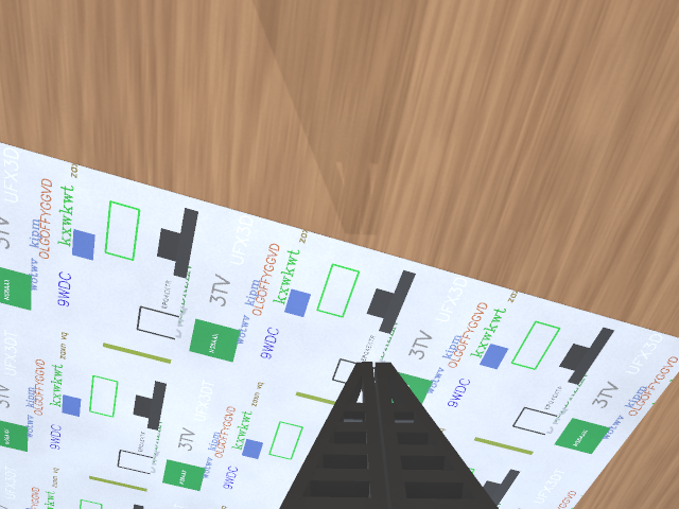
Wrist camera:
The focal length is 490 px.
Question: What's the camera's distance to pixel 179,273?
Answer: Roughly 16.6 centimeters.

Question: checking depth order, pixel 186,134 or pixel 263,357 nearer the camera?
Answer: It looks like pixel 186,134 is nearer.

Question: Along the viewing direction, how far away is pixel 271,164?
Answer: Estimated at 14.9 centimeters.

Question: I need to know which is nearer the camera, pixel 541,143 or pixel 5,341.
Answer: Pixel 541,143, by the look of it.

Question: What's the distance to pixel 278,331 from the camera position?
Answer: It's about 17.5 centimeters away.

